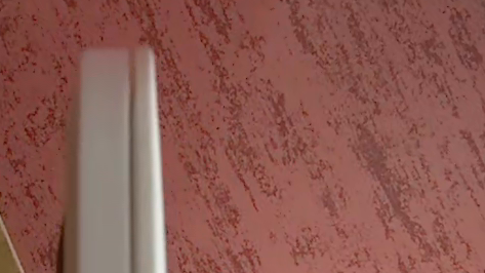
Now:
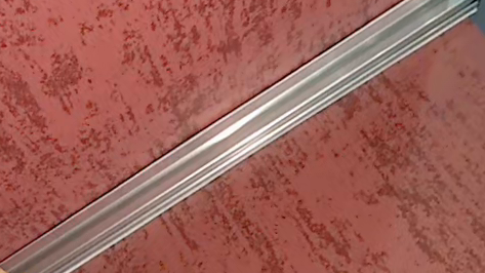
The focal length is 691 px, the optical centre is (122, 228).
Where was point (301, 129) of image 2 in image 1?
out of view
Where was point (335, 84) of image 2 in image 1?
out of view
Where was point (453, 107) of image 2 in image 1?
out of view
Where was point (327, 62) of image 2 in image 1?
out of view
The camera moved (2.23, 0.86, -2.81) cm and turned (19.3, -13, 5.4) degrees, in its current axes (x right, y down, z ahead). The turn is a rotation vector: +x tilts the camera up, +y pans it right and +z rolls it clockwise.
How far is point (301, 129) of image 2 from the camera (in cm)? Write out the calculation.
Same point in image 1: out of view, so can't triangulate
Estimated depth ≈ 68.5 cm
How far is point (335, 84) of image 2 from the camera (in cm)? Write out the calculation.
Same point in image 1: out of view, so can't triangulate
Estimated depth ≈ 66.4 cm
